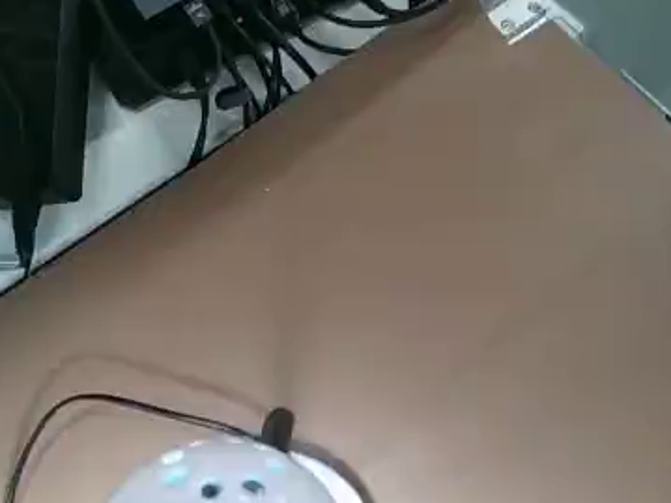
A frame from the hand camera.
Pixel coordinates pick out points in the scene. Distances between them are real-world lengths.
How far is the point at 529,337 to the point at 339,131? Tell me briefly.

218 millimeters or so.

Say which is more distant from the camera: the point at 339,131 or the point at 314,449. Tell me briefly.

The point at 339,131, by depth.

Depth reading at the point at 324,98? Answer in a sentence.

The point at 324,98 sits about 606 millimeters away.

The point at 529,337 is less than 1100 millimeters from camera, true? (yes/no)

yes

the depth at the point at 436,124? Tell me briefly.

Roughly 600 millimeters from the viewpoint.

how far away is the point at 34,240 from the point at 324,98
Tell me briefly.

Roughly 259 millimeters.

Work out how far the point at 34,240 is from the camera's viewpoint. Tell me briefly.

Close to 551 millimeters.

